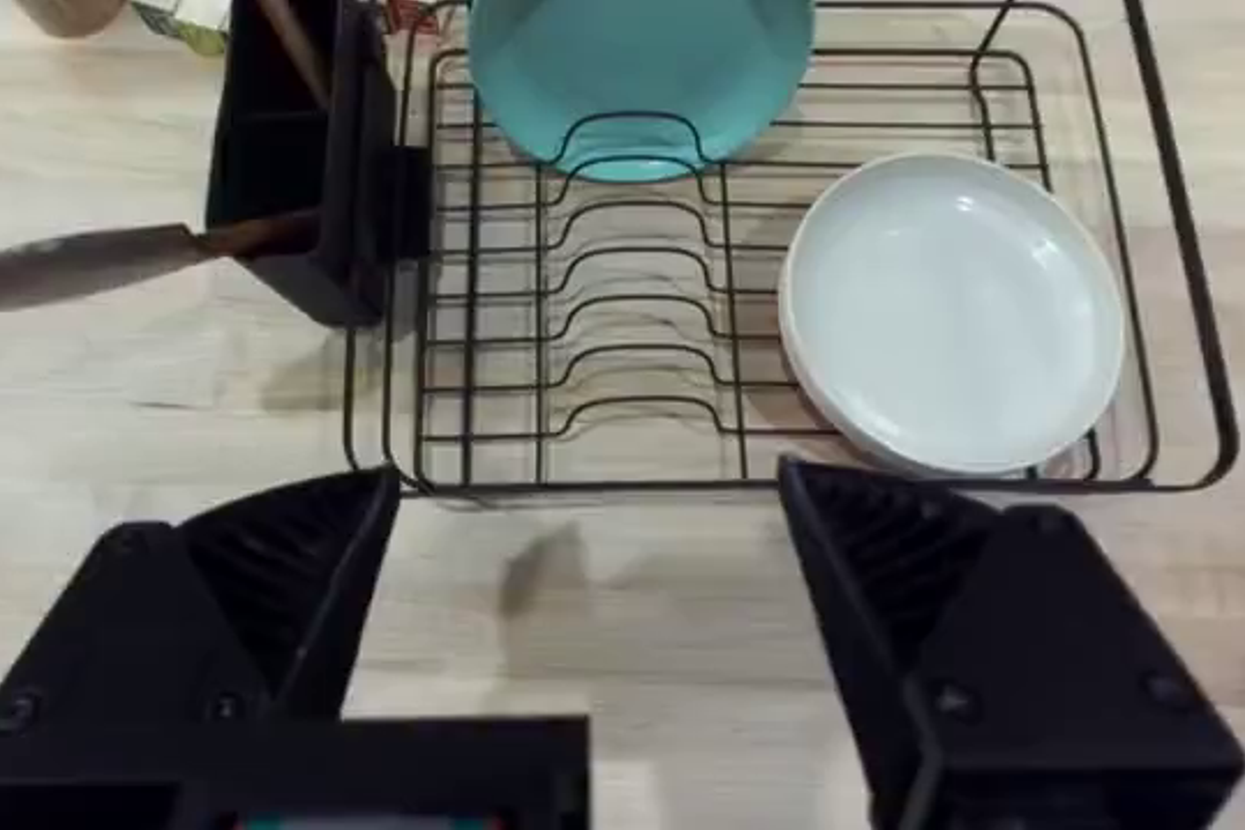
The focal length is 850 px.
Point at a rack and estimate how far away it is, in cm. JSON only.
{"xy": [569, 368], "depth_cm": 47.9}
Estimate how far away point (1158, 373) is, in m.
0.49
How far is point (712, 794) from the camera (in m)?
0.42
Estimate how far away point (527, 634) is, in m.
0.44
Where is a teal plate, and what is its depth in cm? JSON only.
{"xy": [636, 86], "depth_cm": 47.5}
